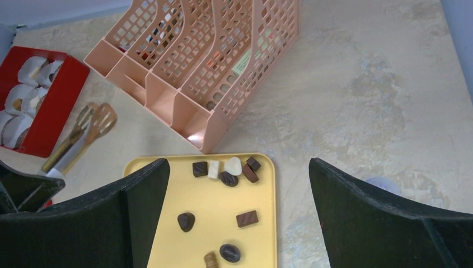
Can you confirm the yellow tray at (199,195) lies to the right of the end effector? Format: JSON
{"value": false}
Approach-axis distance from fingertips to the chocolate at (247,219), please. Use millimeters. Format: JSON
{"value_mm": 66}
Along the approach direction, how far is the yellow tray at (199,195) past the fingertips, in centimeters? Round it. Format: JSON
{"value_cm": 12}
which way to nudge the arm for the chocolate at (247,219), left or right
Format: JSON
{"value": "right"}
